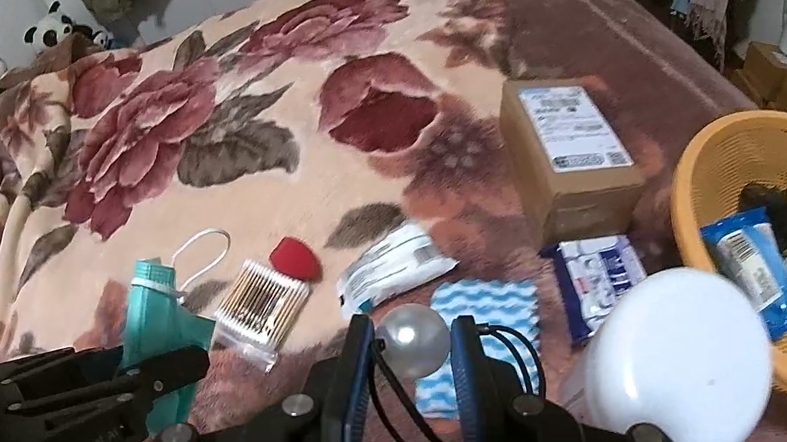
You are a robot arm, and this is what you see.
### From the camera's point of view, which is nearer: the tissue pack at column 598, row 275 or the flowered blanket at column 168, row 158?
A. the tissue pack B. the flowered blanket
A. the tissue pack

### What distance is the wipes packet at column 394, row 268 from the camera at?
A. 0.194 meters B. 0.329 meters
B. 0.329 meters

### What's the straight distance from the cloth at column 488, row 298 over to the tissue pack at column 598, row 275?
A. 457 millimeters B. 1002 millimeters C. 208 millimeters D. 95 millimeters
D. 95 millimeters

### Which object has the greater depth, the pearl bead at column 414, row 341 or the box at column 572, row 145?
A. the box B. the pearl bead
A. the box

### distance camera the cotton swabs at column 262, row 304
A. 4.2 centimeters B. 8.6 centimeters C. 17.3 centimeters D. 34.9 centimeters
D. 34.9 centimeters

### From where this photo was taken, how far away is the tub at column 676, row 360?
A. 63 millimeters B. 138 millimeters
B. 138 millimeters

